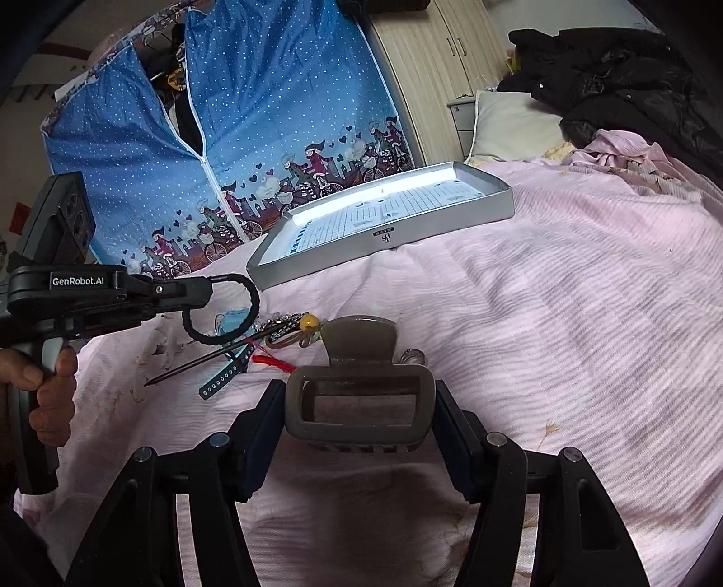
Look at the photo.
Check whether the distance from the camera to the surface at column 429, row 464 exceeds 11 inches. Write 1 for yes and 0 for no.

0

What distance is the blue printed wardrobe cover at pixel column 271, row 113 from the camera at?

Measured from the camera, the blue printed wardrobe cover at pixel column 271, row 113 is 31.0 inches away.

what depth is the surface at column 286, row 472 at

The surface at column 286, row 472 has a depth from the camera of 5.3 inches.

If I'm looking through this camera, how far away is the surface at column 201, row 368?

The picture puts the surface at column 201, row 368 at a depth of 10.9 inches.

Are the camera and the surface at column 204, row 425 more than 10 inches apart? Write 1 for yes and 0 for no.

0

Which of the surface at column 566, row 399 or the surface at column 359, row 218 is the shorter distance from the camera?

Between the surface at column 566, row 399 and the surface at column 359, row 218, the one closer to the camera is the surface at column 566, row 399.

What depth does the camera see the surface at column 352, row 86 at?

The estimated depth of the surface at column 352, row 86 from the camera is 31.3 inches.

